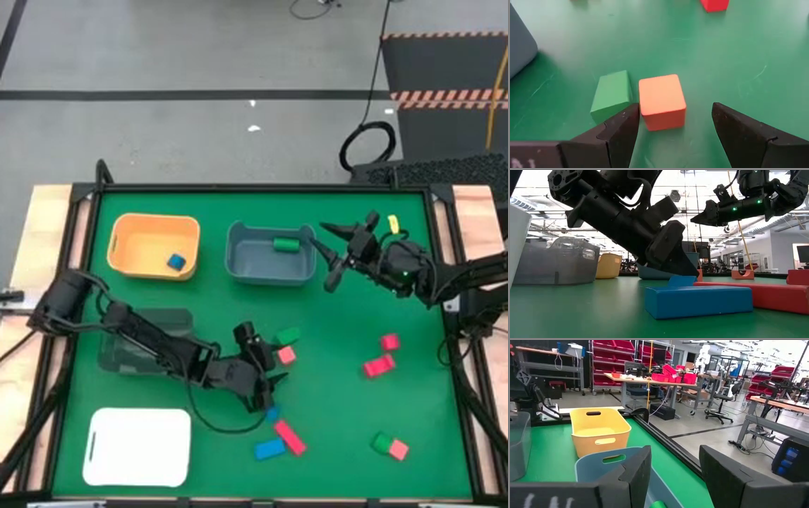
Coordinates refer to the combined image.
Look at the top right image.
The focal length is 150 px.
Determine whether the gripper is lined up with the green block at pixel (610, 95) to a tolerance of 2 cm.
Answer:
no
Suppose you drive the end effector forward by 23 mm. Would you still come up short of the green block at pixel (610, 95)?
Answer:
no
